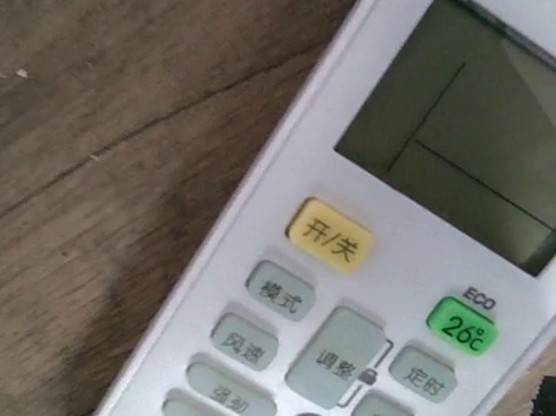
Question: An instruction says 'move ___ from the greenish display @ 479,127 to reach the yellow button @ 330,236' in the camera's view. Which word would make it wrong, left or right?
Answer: Right

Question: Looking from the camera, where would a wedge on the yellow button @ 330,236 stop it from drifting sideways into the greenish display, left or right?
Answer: Right

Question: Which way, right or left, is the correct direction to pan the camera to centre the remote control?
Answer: Right

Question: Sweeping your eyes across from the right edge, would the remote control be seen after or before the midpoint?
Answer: Before

